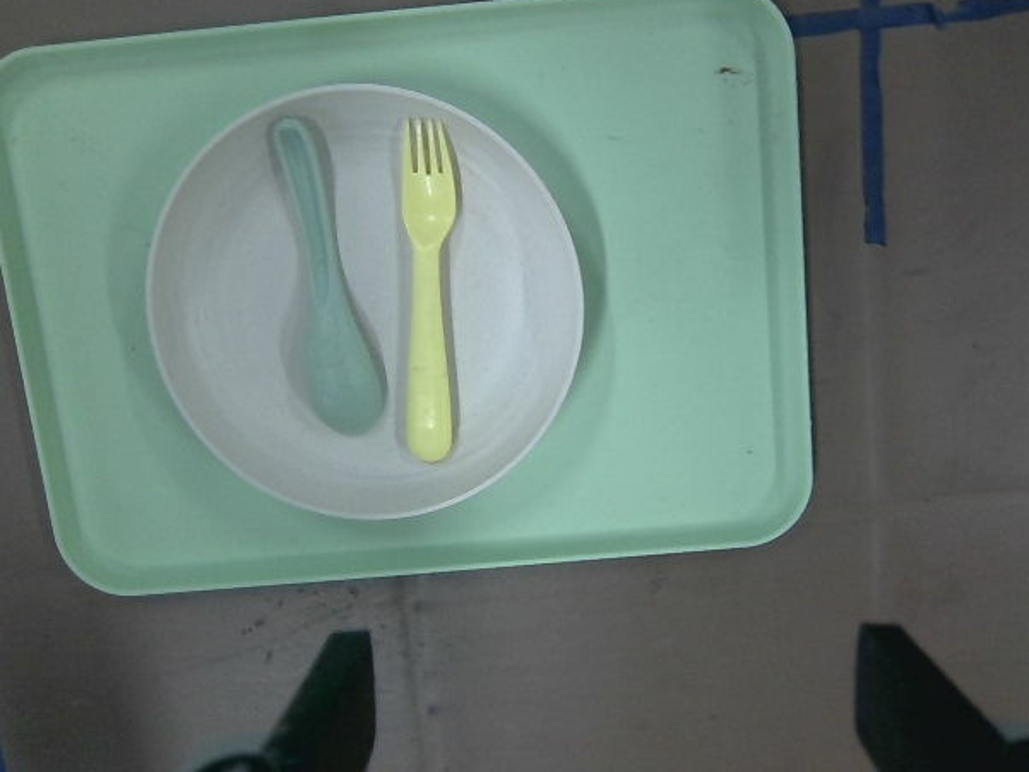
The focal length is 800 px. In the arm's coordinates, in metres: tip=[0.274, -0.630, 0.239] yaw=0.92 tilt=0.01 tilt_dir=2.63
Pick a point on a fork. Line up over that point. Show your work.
Fork: pixel (428, 151)
Spot straight below the gripper: (580, 434)
Gap right in the image ≈ -0.067 m
Gap up in the image ≈ 0.136 m
Image right, in the arm's axes = (cos(yaw), sin(yaw)) = (cos(0.92), sin(0.92)) = (0.606, 0.796)
Image up, in the arm's axes = (-sin(yaw), cos(yaw)) = (-0.796, 0.606)
Move = gap right * image right + gap up * image up = -0.067 * (0.606, 0.796) + 0.136 * (-0.796, 0.606) = (-0.149, 0.029) m
Target = tip + move = (0.274, -0.630) + (-0.149, 0.029) = (0.125, -0.601) m
Length of the move = sqrt((-0.149)^2 + 0.029^2) = 0.152 m
Lined up before the move (within 0.02 m)? 0.152 >= 0.02, so no
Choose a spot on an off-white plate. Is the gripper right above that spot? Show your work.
Off-white plate: pixel (226, 283)
Spot straight below the gripper: (580, 434)
Gap right in the image ≈ -0.166 m
Gap up in the image ≈ 0.078 m
Image right, in the arm's axes = (cos(yaw), sin(yaw)) = (cos(0.92), sin(0.92)) = (0.606, 0.796)
Image up, in the arm's axes = (-sin(yaw), cos(yaw)) = (-0.796, 0.606)
Move = gap right * image right + gap up * image up = -0.166 * (0.606, 0.796) + 0.078 * (-0.796, 0.606) = (-0.163, -0.085) m
Target = tip + move = (0.274, -0.630) + (-0.163, -0.085) = (0.111, -0.715) m
Length of the move = sqrt((-0.163)^2 + (-0.085)^2) = 0.184 m
Lined up (within 0.02 m)? 0.184 >= 0.02, so no
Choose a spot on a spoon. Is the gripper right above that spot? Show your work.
Spoon: pixel (344, 379)
Spot straight below the gripper: (580, 434)
Gap right in the image ≈ -0.113 m
Gap up in the image ≈ 0.031 m
Image right, in the arm's axes = (cos(yaw), sin(yaw)) = (cos(0.92), sin(0.92)) = (0.606, 0.796)
Image up, in the arm's axes = (-sin(yaw), cos(yaw)) = (-0.796, 0.606)
Move = gap right * image right + gap up * image up = -0.113 * (0.606, 0.796) + 0.031 * (-0.796, 0.606) = (-0.093, -0.071) m
Target = tip + move = (0.274, -0.630) + (-0.093, -0.071) = (0.181, -0.701) m
Length of the move = sqrt((-0.093)^2 + (-0.071)^2) = 0.117 m
Lined up (within 0.02 m)? 0.117 >= 0.02, so no
